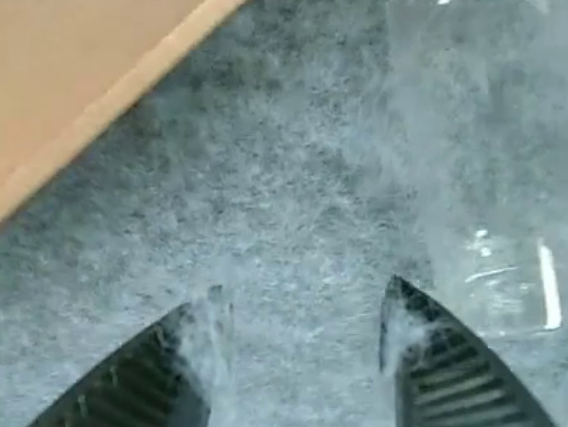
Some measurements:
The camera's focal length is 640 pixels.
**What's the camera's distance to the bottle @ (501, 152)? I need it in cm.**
Around 18.6 centimeters

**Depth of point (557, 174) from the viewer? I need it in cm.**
Around 18.8 centimeters

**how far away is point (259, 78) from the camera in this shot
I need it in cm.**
Around 17.7 centimeters

